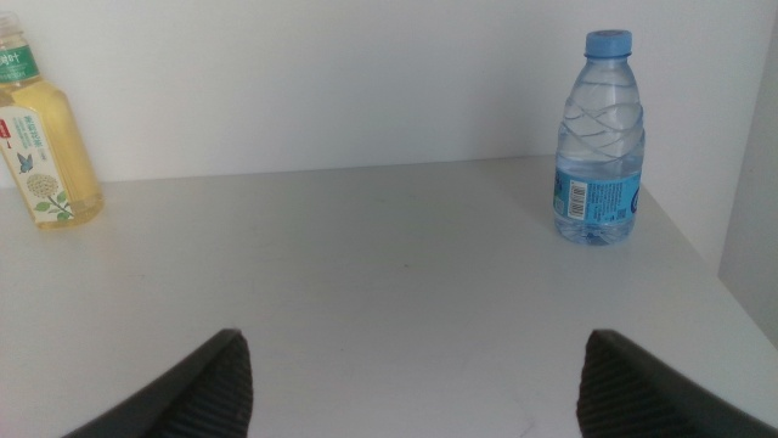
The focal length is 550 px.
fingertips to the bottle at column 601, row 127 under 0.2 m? No
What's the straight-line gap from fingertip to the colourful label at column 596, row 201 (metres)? 0.342 m
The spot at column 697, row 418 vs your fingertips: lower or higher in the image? Lower
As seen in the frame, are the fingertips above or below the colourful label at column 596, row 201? Below
